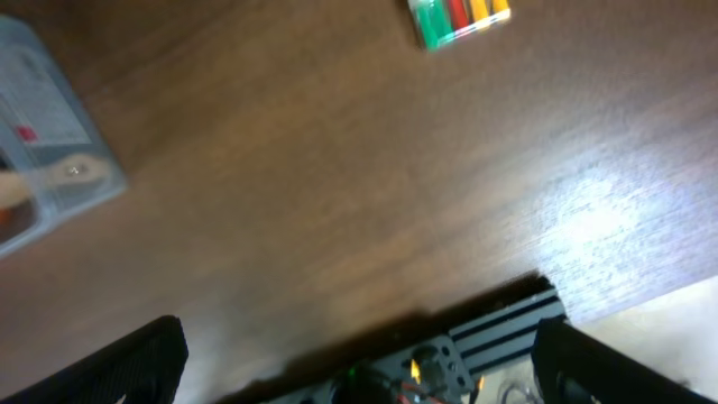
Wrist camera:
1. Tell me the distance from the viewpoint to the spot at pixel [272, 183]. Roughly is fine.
Around 0.33 metres.
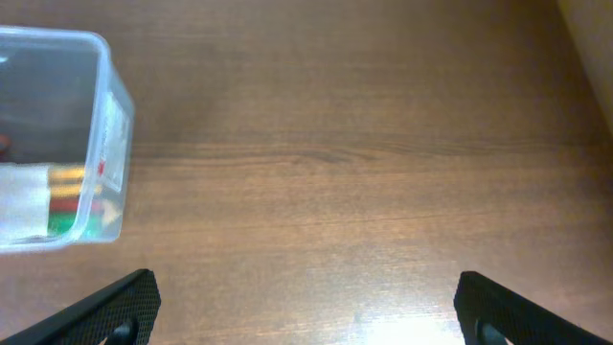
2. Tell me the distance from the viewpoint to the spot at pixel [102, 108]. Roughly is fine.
Around 0.27 metres.
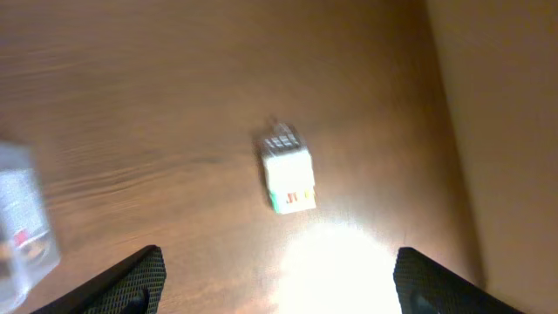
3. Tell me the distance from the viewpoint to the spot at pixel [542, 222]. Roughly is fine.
Around 0.43 metres.
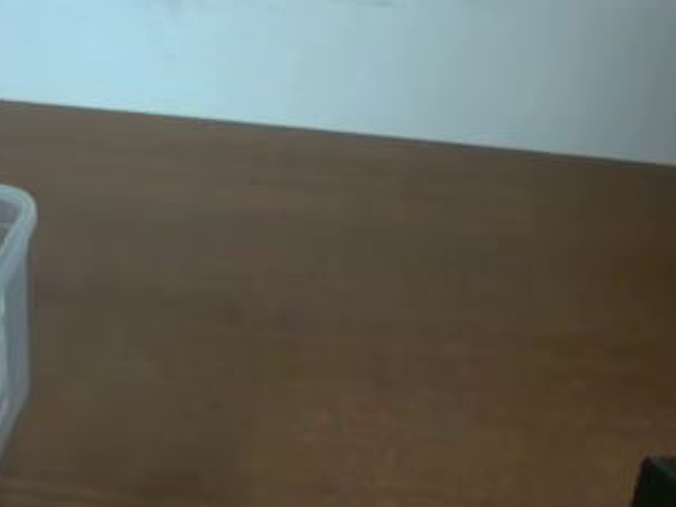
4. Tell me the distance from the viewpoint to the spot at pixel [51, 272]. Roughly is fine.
Around 0.40 metres.
